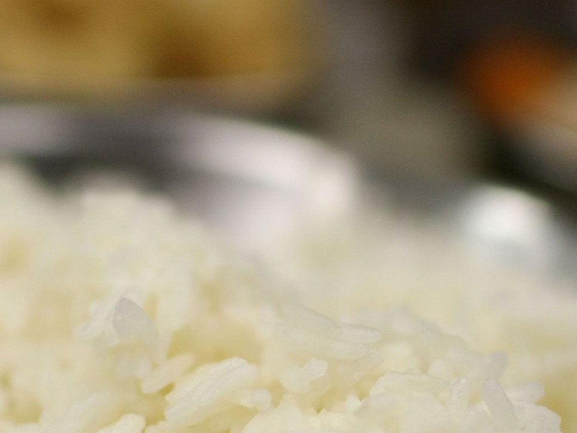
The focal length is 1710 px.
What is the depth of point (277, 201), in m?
0.23
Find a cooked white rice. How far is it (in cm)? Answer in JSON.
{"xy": [189, 406], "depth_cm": 17.2}
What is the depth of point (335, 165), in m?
0.23
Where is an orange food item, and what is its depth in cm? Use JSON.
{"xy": [514, 74], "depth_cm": 28.3}
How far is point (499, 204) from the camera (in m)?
0.22
